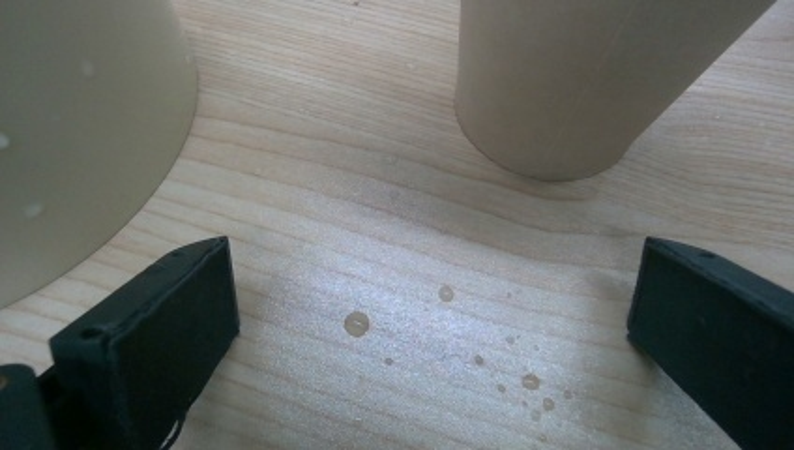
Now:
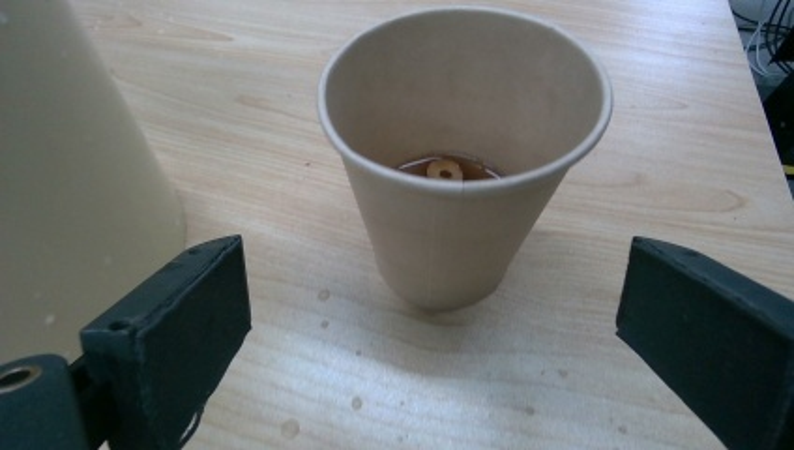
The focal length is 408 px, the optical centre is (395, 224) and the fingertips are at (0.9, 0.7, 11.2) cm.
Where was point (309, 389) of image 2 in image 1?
[382, 274]
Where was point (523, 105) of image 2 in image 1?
out of view
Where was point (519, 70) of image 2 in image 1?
out of view
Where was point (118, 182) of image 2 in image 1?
out of view
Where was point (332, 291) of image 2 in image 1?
[401, 154]
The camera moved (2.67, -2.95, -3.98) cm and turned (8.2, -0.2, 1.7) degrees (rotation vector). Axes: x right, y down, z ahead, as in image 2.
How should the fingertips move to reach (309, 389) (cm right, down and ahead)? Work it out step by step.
In image 1: (382, 274)
Lens distortion: small
With the camera's turn undone = (382, 274) rotated by (-8.2, 0.2, -1.7) degrees = (385, 335)
Parallax in x = 385 - 309 = 76 px
Pixels from centre = 385 - 395 = -10 px
Depth = (focal length * move right - pixels from centre * move ahead) / parallax = (408 * 2.67 - (-10) * (-3.98)) / 76 = (1089.36 - 39.8) / 76 = 1049.56 / 76 = 13.8 cm
Right of the camera = (x - centre x) * depth / focal length = (309 - 395) * 13.8 / 408 = -2.9 cm
Down from the camera = (y - centre y) * depth / focal length = (389 - 224) * 13.8 / 408 = 5.6 cm
From the fingertips = (right, down, depth) - fingertips = (-2.9, 5.6, 13.8) - (0.9, 0.7, 11.2) = (-3.8, 4.9, 2.6) cm
Between the fingers? no
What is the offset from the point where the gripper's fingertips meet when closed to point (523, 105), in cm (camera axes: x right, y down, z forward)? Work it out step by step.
In image 1: out of view, so can't triangulate
Depth ~ 13.8 cm
Right of the camera = (x - centre x) * depth / focal length = (523 - 395) * 13.8 / 408 = 4.3 cm
Down from the camera = (y - centre y) * depth / focal length = (105 - 224) * 13.8 / 408 = -4.0 cm
From the fingertips = (right, down, depth) - fingertips = (4.3, -4.0, 13.8) - (0.9, 0.7, 11.2) = (3.4, -4.7, 2.6) cm
Between the fingers? no
